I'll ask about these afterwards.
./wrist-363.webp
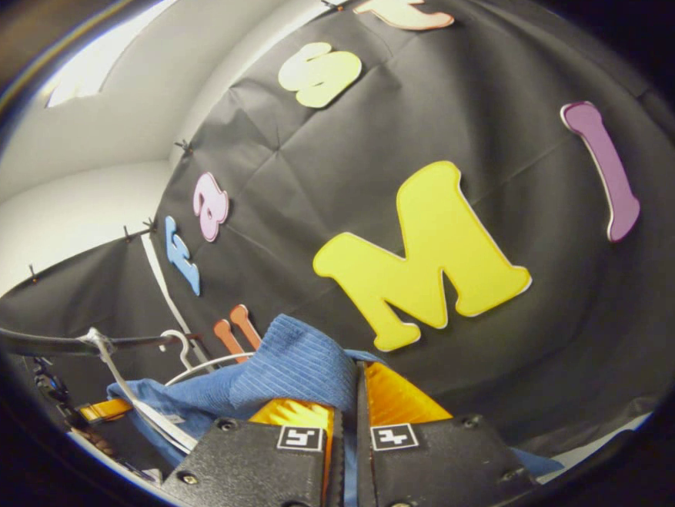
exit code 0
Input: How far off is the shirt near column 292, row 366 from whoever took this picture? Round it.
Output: 0.11m.
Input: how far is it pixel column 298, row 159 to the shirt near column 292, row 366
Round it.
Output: 0.51m.
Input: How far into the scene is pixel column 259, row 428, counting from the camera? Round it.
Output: 0.06m.
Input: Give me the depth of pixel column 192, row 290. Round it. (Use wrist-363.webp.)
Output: 0.83m.
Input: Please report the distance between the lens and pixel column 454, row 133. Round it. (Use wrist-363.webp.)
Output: 0.34m.
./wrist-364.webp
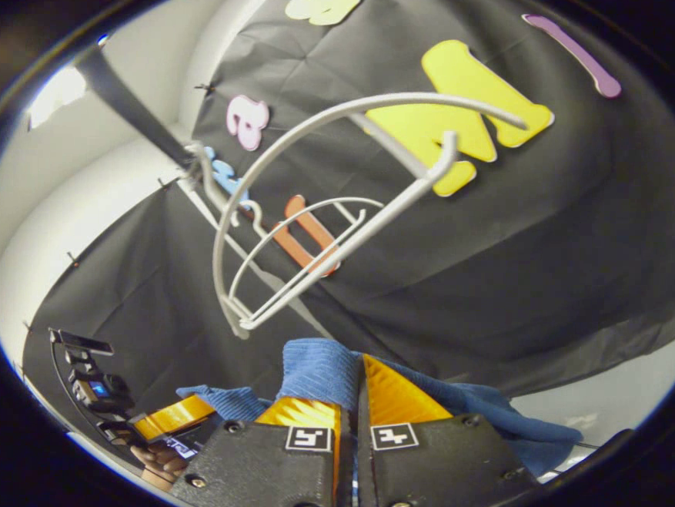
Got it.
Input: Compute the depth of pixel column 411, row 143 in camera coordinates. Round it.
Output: 0.48m.
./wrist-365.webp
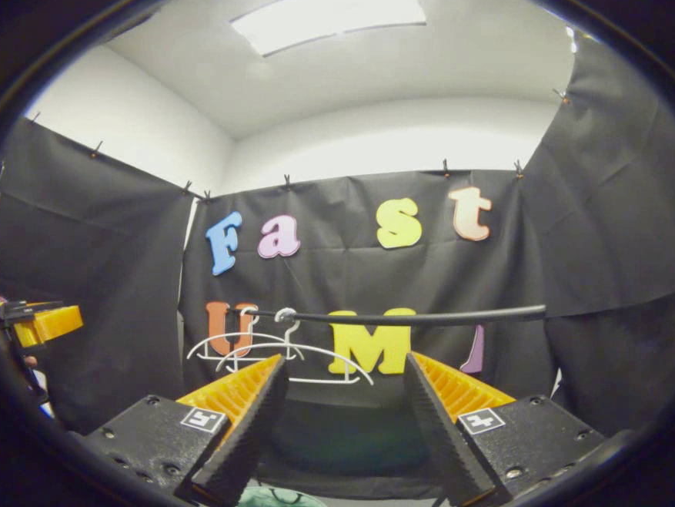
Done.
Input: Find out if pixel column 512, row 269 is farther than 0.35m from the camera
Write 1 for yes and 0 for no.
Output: 1
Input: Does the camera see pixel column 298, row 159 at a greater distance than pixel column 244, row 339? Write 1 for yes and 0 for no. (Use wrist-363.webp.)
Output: 0
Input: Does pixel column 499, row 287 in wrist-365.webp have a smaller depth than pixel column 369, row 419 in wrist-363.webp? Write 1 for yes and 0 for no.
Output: 0
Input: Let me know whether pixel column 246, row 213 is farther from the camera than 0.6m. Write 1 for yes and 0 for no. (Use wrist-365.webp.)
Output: 1
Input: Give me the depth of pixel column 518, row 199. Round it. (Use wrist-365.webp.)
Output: 0.97m.
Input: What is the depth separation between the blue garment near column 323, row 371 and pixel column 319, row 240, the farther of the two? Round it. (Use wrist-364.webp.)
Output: 0.71m.
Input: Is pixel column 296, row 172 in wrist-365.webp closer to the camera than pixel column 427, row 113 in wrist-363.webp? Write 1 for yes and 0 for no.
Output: 0
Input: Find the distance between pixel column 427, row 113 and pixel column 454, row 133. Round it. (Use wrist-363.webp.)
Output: 0.07m.
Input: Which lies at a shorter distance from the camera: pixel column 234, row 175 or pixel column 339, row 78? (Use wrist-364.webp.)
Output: Pixel column 339, row 78.
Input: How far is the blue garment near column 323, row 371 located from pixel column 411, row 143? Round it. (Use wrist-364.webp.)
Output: 0.54m.
